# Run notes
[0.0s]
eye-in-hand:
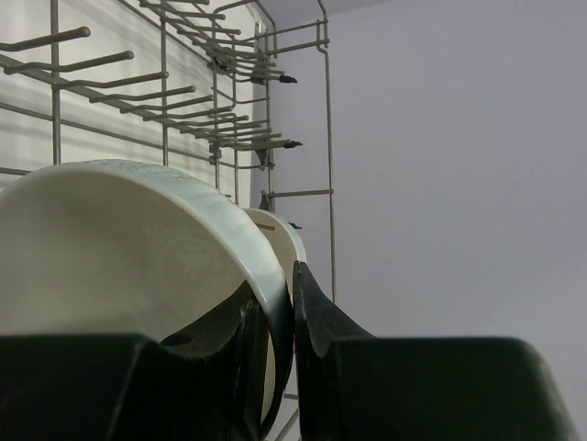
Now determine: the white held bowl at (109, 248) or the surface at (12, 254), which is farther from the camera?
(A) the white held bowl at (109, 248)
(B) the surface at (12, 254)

(A)

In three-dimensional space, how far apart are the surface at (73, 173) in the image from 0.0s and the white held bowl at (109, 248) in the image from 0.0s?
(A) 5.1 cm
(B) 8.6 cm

(A)

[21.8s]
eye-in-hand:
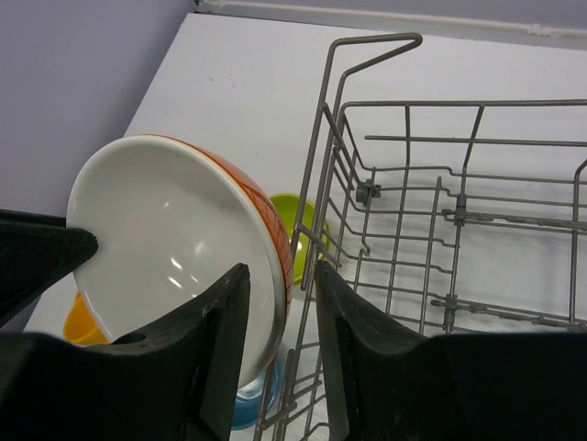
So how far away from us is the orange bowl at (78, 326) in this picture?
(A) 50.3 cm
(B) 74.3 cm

(A)

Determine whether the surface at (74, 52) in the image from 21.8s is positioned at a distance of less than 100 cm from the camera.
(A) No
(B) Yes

(B)

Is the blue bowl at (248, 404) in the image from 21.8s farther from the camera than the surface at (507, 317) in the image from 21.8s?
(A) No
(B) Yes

(B)

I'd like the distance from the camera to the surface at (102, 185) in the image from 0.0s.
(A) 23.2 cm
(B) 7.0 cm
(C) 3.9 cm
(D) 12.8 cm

(D)

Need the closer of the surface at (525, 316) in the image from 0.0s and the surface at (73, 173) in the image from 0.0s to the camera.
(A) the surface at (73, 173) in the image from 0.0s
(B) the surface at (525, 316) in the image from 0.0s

(A)

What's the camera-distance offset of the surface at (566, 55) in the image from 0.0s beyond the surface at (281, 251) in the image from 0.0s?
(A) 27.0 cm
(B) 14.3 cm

(B)

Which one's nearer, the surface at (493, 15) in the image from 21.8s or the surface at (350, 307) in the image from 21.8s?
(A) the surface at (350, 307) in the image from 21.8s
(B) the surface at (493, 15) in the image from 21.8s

(A)

